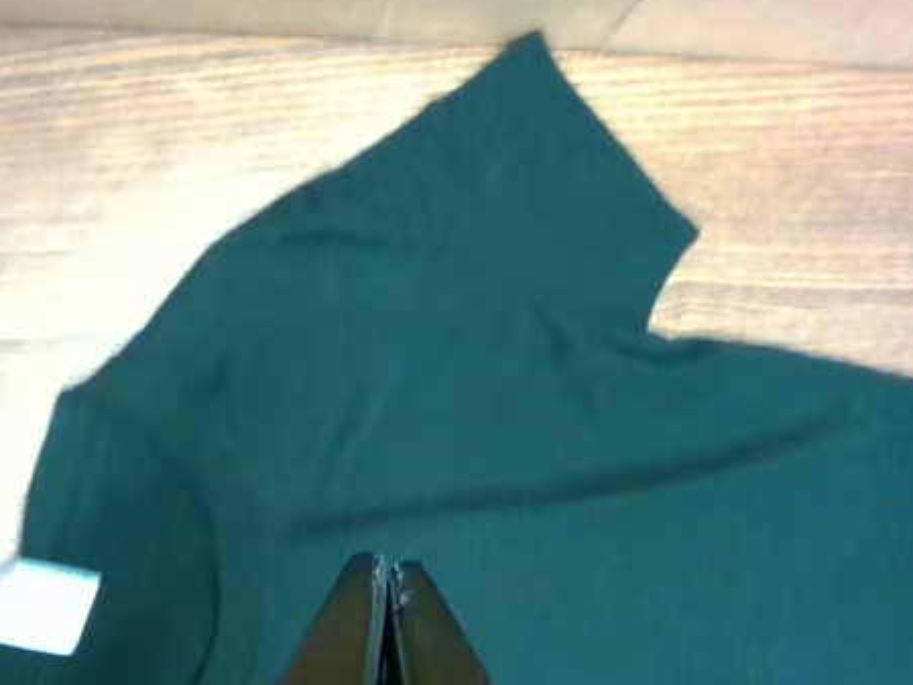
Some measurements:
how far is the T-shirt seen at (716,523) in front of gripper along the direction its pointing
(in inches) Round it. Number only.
8
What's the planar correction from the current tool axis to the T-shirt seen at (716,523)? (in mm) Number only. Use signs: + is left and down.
-178, 170
